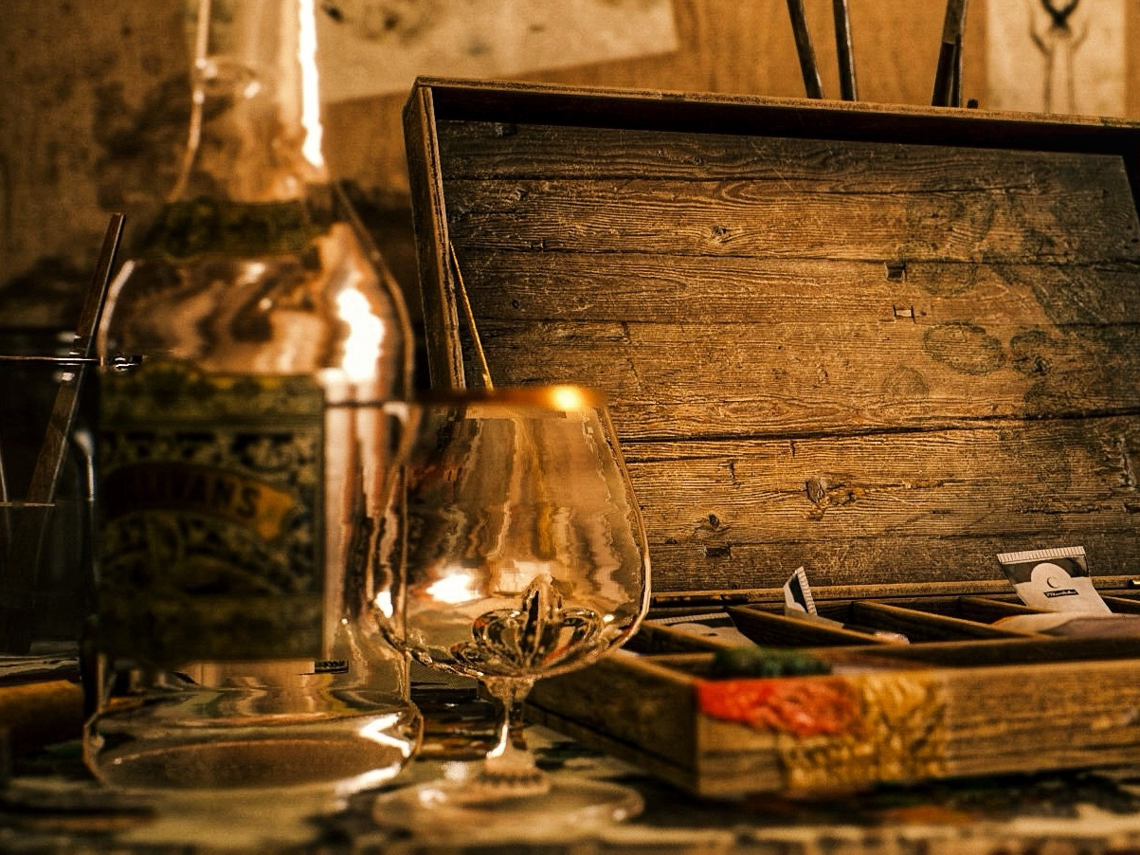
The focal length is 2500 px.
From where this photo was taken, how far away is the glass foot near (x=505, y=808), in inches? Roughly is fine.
around 28 inches

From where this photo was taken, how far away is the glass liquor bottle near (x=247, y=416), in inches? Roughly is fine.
around 28 inches

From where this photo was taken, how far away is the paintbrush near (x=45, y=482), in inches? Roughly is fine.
around 39 inches

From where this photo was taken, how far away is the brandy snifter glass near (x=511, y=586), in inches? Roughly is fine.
around 30 inches

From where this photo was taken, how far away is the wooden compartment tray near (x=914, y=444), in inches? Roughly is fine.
around 41 inches

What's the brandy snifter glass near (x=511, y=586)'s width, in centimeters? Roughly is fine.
around 8 centimeters

